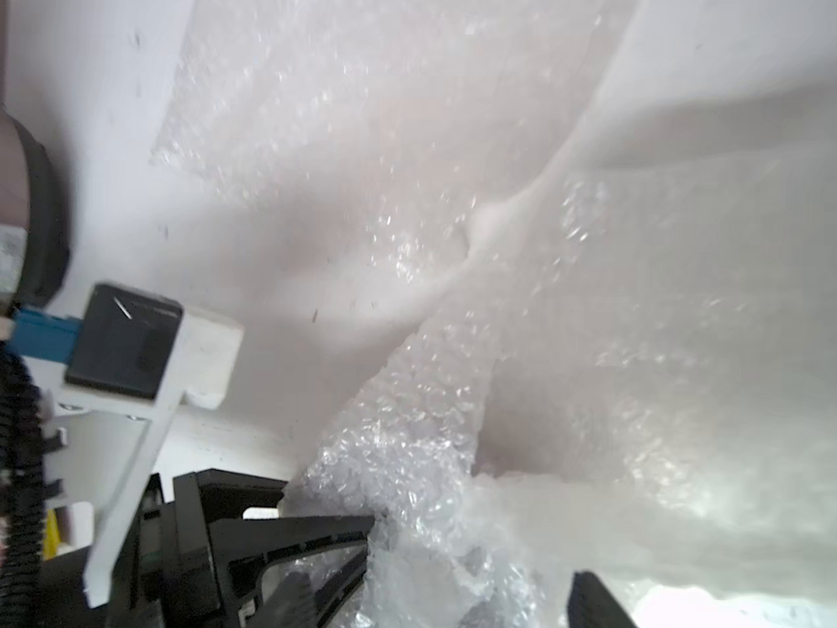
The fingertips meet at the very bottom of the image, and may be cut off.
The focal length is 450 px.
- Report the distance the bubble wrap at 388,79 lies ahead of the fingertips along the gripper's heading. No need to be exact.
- 22 cm
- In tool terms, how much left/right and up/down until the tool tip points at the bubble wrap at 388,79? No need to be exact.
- left by 3 cm; up by 10 cm
